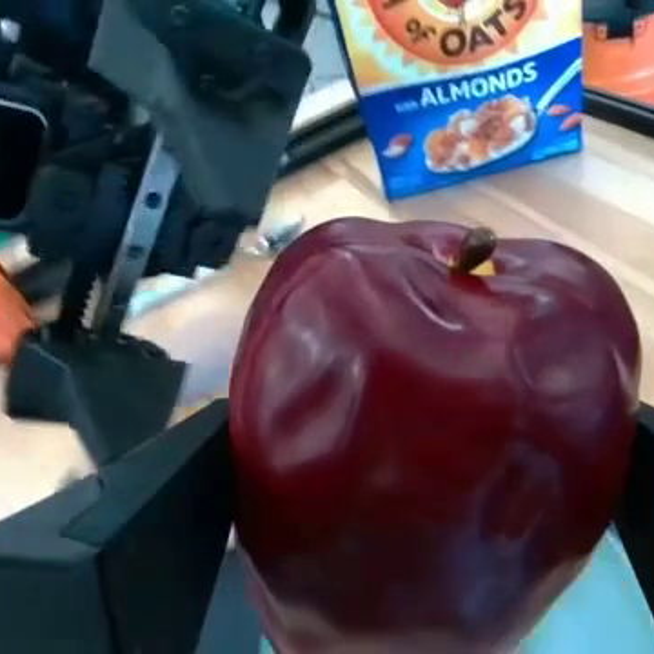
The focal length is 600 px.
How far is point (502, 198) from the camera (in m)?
0.553
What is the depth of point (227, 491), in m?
0.090
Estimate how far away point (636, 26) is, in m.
1.834
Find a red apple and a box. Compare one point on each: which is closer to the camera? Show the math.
Red apple: at (435, 378), depth ≈ 7.8 cm
Box: at (462, 64), depth ≈ 50.4 cm
Comparison: 7.8 < 50.4
Closer: red apple
